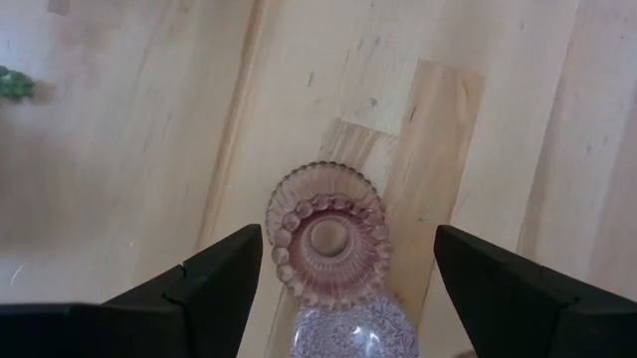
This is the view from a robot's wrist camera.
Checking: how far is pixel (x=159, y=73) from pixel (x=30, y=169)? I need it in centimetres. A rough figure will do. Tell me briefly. The Euclidean distance from pixel (x=159, y=73) to pixel (x=30, y=169) measures 9 centimetres.
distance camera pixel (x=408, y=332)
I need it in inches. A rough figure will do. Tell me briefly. The distance from the camera to pixel (x=408, y=332) is 6 inches.
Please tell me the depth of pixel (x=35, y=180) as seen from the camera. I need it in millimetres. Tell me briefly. Pixel (x=35, y=180) has a depth from the camera of 180 millimetres.
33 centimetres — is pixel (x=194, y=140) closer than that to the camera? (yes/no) yes
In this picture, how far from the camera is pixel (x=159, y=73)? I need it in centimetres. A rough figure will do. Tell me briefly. Looking through the camera, pixel (x=159, y=73) is about 19 centimetres away.
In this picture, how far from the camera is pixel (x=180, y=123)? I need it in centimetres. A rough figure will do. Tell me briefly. The distance between the lens and pixel (x=180, y=123) is 19 centimetres.
